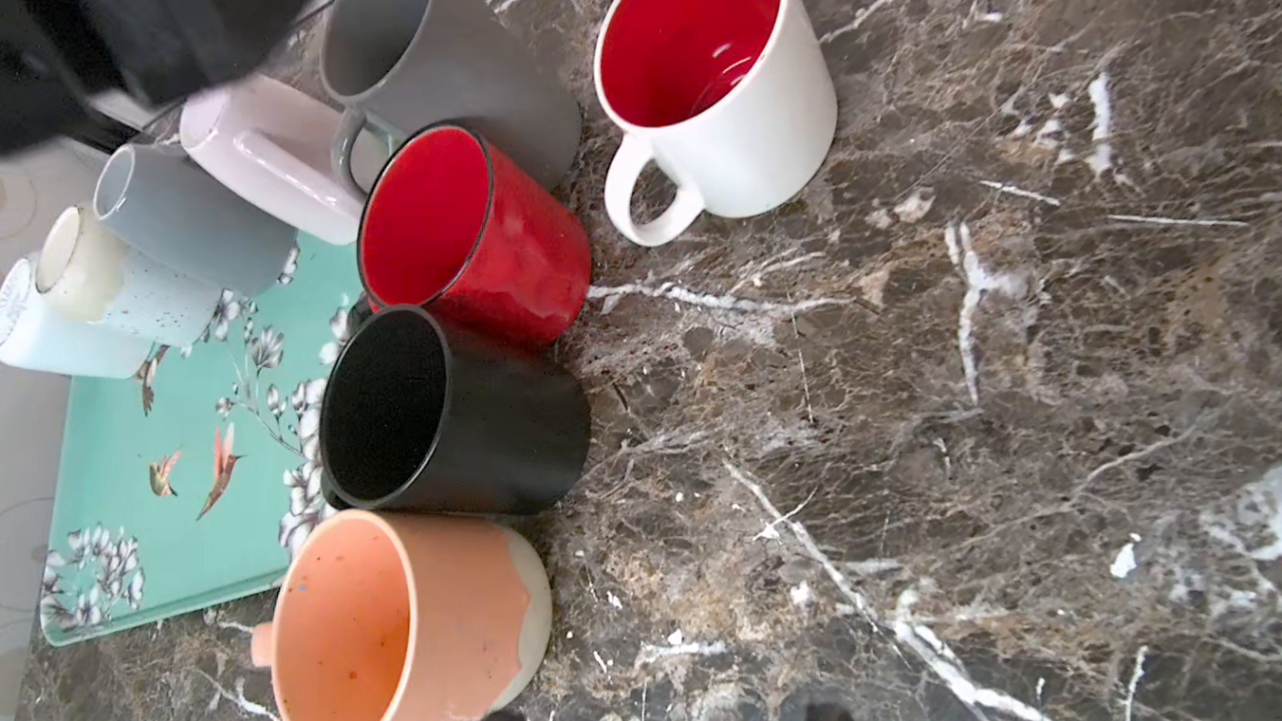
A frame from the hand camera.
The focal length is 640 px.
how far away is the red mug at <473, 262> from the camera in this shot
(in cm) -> 27.6 centimetres.
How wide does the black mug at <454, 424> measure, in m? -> Maybe 0.073 metres.
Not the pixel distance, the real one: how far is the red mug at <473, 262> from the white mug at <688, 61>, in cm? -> Just about 13.4 centimetres.
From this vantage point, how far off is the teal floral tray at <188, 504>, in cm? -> 49.2 centimetres from the camera.
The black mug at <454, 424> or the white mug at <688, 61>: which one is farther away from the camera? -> My answer is the white mug.
